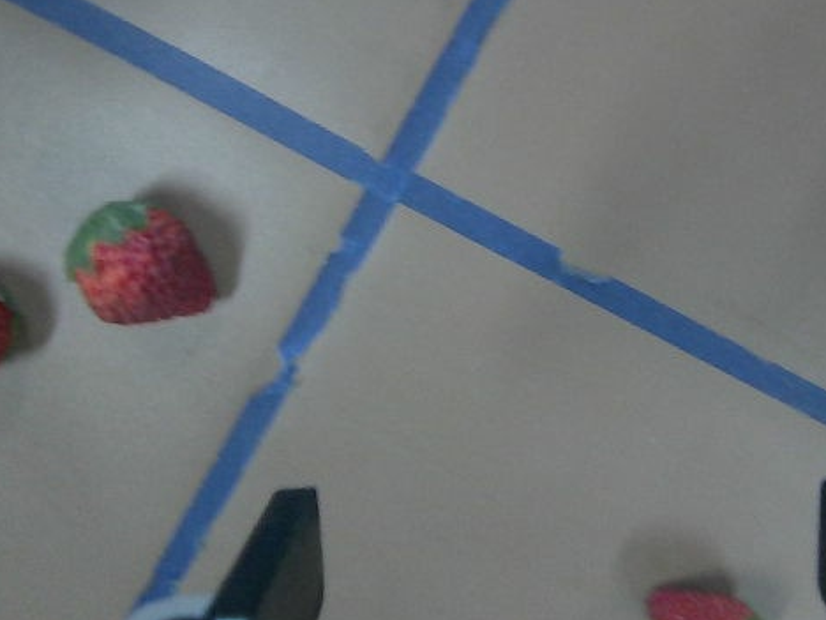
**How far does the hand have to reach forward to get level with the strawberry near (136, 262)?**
4.9 cm

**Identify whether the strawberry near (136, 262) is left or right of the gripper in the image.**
left

